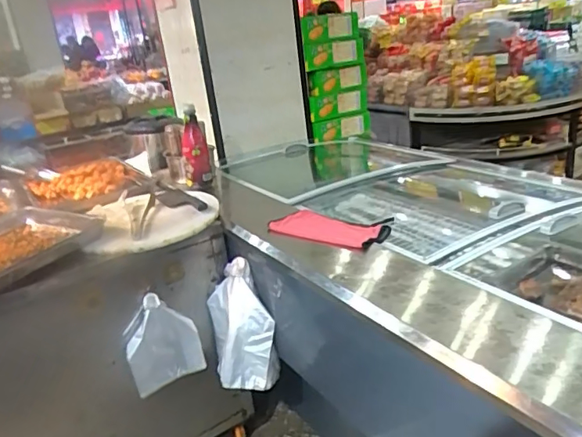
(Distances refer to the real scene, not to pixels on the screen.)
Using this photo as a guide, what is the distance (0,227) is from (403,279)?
4.111 ft

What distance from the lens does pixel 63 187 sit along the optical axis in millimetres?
2064

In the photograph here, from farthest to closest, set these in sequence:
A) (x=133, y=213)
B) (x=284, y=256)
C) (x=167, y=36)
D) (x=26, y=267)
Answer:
(x=167, y=36) → (x=133, y=213) → (x=26, y=267) → (x=284, y=256)

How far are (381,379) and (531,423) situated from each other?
0.631 m

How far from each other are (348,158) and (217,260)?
0.974 meters

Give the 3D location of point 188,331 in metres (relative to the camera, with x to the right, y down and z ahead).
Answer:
(-0.287, 0.315, 1.456)

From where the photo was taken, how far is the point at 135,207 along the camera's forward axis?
1622mm

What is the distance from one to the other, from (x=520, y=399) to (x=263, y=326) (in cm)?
81.4

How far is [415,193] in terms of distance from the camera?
2.199 meters

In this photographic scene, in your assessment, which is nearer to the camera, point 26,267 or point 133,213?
point 26,267

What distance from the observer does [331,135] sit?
7.822ft

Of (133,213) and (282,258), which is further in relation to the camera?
(133,213)

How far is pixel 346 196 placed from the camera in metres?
2.288

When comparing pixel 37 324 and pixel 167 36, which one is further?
pixel 167 36

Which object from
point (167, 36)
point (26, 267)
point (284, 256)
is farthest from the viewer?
point (167, 36)

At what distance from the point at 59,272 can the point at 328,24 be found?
1.566m

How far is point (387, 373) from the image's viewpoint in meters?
1.289

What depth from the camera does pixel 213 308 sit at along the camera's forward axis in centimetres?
151.3

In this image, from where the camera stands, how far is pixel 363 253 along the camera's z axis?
1195mm

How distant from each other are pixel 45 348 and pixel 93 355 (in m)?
0.120

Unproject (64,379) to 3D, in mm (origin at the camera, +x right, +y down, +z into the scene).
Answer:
(-599, 425, 1383)

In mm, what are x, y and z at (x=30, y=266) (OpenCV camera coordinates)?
(-678, 125, 1362)

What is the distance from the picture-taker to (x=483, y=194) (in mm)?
2005
